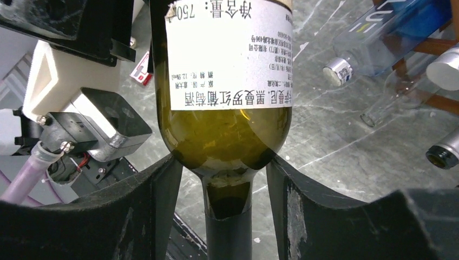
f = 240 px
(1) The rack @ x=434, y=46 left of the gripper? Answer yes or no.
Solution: No
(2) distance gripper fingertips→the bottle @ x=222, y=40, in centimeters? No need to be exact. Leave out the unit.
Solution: 8
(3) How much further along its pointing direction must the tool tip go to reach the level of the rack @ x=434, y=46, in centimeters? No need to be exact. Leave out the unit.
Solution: 20
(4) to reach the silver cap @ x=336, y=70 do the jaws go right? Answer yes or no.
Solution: Yes
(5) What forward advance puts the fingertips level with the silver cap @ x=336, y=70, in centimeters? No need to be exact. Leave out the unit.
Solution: 17
